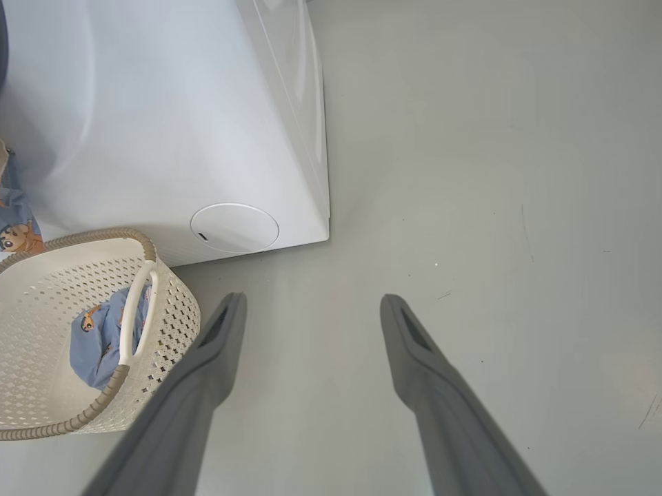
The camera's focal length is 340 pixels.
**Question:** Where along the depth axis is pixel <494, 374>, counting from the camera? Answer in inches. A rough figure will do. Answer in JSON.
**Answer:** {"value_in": 13}

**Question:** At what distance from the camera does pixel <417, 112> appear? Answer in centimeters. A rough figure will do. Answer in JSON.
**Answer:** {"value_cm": 54}

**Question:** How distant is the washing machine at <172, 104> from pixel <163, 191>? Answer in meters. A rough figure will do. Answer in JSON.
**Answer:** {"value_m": 0.11}

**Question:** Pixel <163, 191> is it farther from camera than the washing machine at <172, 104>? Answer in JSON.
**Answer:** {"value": true}

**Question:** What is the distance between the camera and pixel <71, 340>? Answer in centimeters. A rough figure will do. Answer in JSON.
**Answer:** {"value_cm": 45}

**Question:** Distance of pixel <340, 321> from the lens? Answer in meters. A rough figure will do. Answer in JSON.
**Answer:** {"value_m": 0.40}

